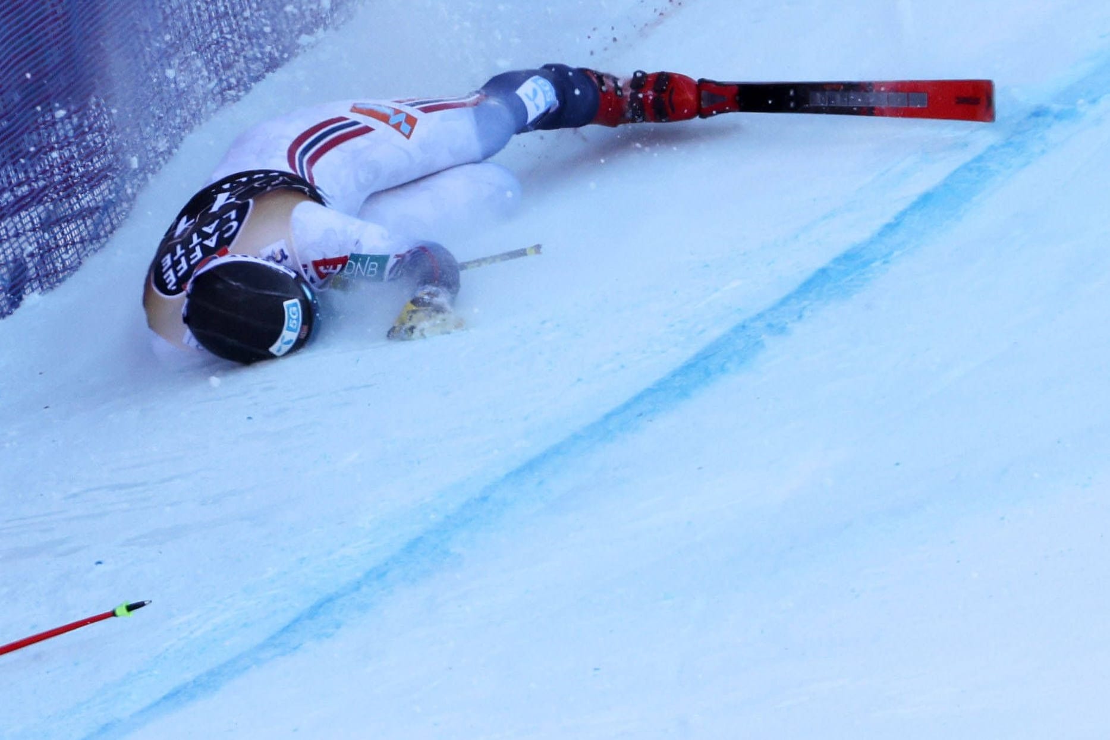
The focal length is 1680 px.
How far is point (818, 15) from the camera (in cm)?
414.0
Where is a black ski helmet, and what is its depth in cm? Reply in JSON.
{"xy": [249, 308], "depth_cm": 310.6}
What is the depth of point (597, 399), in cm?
288.9
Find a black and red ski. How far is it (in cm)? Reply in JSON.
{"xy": [852, 99], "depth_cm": 361.8}
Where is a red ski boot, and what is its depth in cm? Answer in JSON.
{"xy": [645, 98], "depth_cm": 390.4}
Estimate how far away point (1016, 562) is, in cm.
238.5
